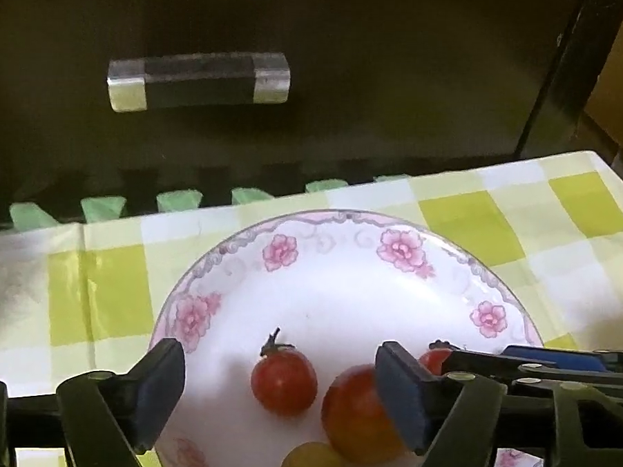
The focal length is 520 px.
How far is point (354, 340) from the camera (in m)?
0.246
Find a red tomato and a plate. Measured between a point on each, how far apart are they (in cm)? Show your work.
Red tomato: at (282, 383), depth ≈ 20.6 cm
Plate: at (324, 224), depth ≈ 26.2 cm
Difference in the image plane ≈ 6.9 cm
Depth difference = 26.2 − 20.6 = 5.6 cm
Distance = √(difference in the image plane² + depth difference²) = √(6.9² + 5.6²) = 8.9 cm
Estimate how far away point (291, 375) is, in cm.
20.7
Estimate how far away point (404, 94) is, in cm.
28.8
